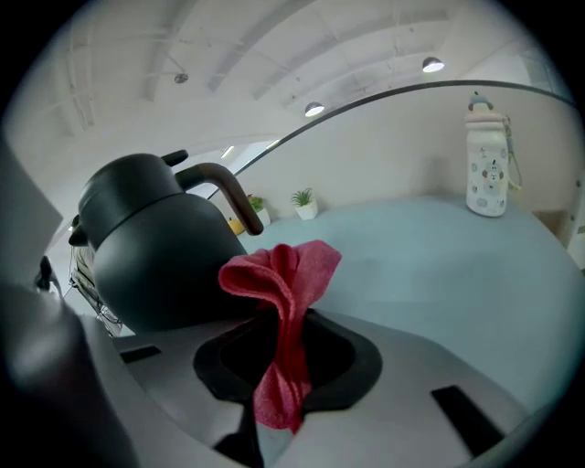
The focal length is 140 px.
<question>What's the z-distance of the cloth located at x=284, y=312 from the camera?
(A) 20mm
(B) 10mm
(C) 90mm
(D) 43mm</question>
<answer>C</answer>
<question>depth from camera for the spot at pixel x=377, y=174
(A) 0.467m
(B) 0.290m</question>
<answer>B</answer>
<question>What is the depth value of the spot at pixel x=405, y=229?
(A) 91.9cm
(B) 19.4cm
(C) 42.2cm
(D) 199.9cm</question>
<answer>B</answer>
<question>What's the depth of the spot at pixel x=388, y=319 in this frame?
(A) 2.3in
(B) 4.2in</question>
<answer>B</answer>
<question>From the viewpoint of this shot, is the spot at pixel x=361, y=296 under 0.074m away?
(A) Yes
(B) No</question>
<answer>B</answer>
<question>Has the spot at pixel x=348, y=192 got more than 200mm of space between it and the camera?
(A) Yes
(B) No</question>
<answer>A</answer>
